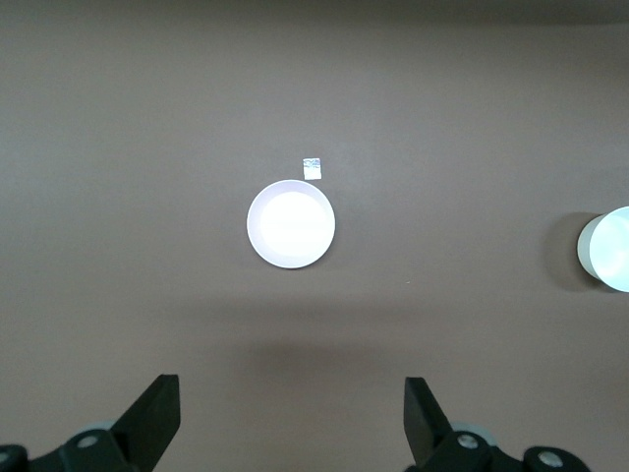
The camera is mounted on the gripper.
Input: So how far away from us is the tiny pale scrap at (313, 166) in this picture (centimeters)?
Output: approx. 55.5cm
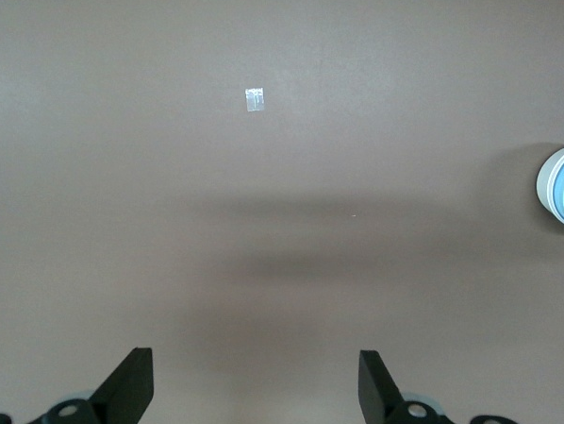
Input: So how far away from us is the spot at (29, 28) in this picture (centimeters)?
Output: approx. 51.8cm
